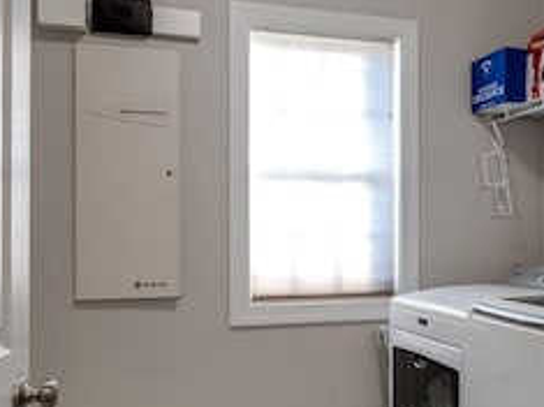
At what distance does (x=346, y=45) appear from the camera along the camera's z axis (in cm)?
307

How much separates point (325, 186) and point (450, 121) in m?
0.67

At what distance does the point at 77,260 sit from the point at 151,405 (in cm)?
66

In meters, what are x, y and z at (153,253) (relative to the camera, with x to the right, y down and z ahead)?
(-0.45, 0.21, 2.79)

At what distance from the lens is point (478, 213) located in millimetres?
3053

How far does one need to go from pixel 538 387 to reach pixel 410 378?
1016mm

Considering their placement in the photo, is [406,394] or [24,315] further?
[406,394]

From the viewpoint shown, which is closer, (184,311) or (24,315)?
(24,315)

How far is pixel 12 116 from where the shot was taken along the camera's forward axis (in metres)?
1.17

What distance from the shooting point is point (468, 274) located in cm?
304

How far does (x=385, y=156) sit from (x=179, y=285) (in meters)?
1.09

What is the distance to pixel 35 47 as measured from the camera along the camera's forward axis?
2.80 metres

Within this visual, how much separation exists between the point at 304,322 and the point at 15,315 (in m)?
1.87

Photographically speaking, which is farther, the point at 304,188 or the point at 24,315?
the point at 304,188

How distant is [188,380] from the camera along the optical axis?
282cm

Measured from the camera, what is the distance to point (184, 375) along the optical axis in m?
2.82

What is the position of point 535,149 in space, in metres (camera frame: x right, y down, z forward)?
(1.30, -0.27, 3.09)

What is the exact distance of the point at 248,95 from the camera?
2.93 meters

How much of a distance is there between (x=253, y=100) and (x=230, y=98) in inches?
5.2

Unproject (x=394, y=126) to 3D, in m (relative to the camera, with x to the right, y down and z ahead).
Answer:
(0.59, -0.36, 3.06)

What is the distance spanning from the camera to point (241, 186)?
114 inches
